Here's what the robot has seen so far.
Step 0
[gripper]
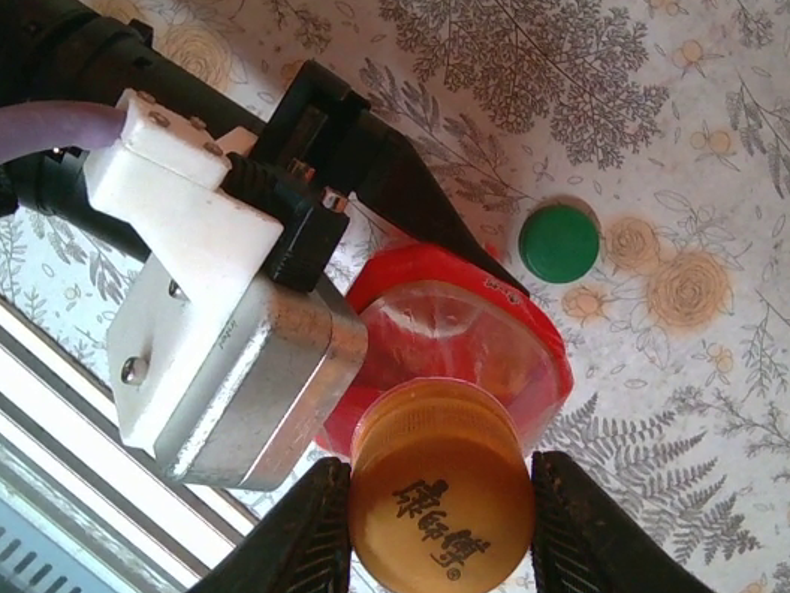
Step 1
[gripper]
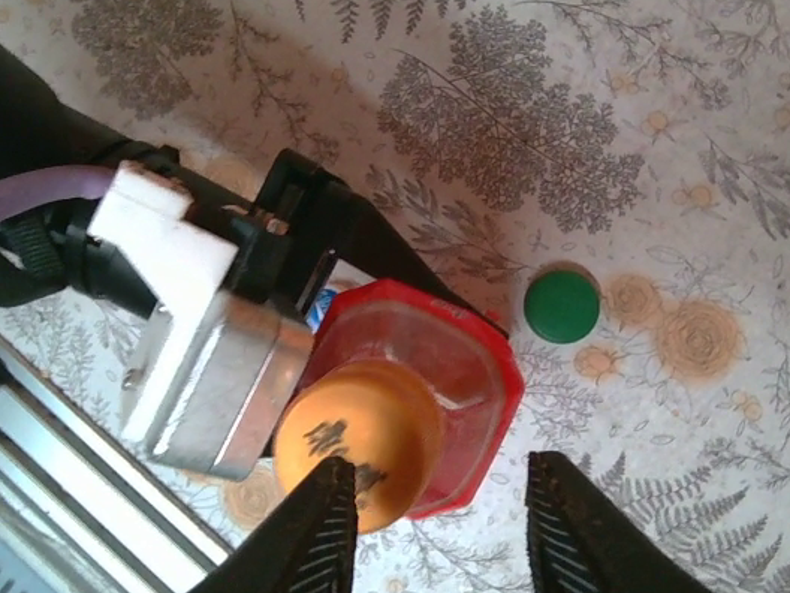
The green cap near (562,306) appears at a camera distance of 12.4 inches.
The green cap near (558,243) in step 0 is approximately 1.7 inches in width.
